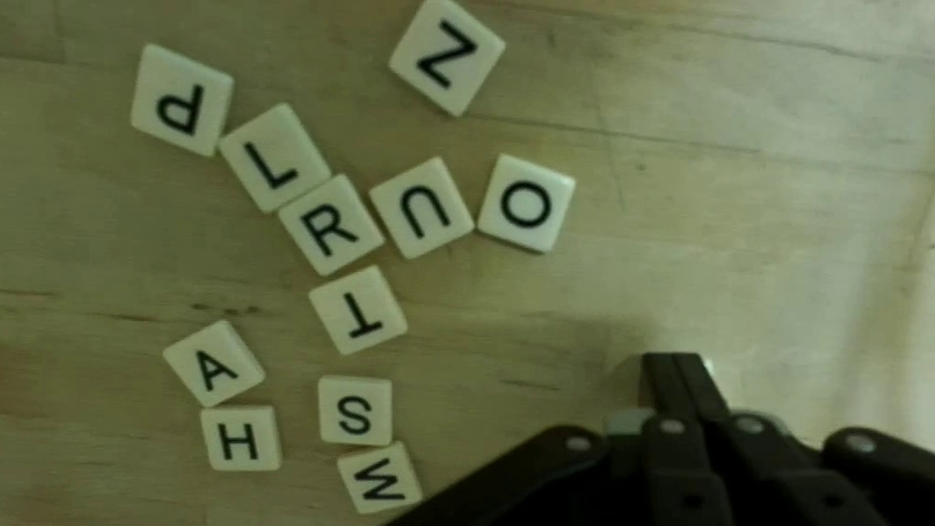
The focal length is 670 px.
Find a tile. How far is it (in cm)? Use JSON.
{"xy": [182, 87], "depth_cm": 14.7}
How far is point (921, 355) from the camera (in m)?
0.173
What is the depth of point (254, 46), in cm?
14.7
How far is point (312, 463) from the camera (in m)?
0.188
